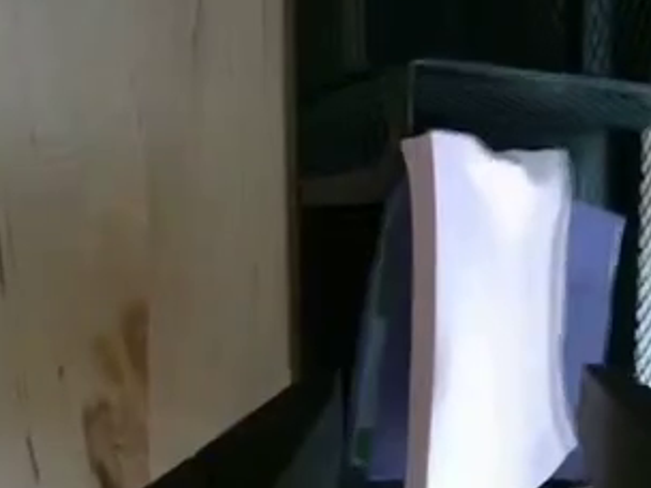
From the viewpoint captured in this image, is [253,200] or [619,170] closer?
[253,200]

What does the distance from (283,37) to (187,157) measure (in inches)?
1.36

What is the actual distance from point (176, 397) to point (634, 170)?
138mm

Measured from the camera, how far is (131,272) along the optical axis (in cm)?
14.6

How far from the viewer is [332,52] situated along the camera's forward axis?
152mm

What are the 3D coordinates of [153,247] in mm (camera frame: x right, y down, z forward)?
(-35, 1, 148)

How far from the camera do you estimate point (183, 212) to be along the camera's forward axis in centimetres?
15.0

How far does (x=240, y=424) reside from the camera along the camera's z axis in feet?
0.272

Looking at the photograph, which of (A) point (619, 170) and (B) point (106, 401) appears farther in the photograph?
(A) point (619, 170)

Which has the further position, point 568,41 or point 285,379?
point 568,41

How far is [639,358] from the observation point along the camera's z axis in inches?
7.63

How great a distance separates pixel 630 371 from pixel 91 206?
6.02 inches

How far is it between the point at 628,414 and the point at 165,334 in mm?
98

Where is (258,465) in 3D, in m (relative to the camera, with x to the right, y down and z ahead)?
(-0.007, 0.023, 0.071)

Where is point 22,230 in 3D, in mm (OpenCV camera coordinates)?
(-57, -2, 138)

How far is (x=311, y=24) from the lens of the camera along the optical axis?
157 millimetres

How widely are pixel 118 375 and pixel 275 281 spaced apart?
0.038m

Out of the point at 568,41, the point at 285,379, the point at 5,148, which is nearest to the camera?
the point at 5,148

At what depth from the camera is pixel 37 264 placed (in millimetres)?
140

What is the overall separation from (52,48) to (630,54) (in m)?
0.138

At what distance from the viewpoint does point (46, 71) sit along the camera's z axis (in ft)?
0.456

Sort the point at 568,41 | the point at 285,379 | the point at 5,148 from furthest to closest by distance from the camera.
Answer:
the point at 568,41, the point at 285,379, the point at 5,148

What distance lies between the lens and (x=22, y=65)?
13.7 cm
